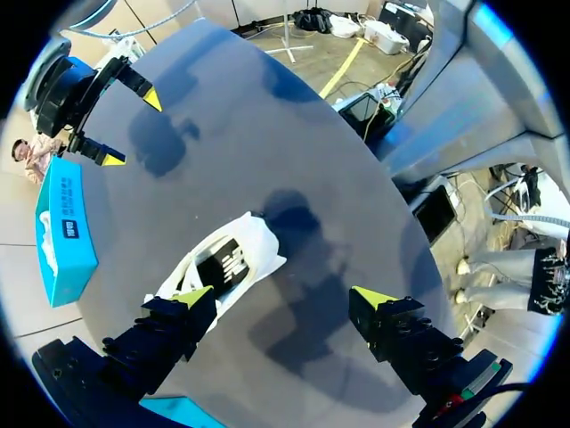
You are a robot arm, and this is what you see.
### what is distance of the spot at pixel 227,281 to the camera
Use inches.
9.5 inches

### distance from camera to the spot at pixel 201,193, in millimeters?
293 millimeters

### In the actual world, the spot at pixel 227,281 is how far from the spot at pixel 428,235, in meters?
0.887 meters

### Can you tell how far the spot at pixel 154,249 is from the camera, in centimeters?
28.9 centimeters

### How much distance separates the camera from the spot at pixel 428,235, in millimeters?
694 millimeters

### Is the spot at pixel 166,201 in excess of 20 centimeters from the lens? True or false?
True

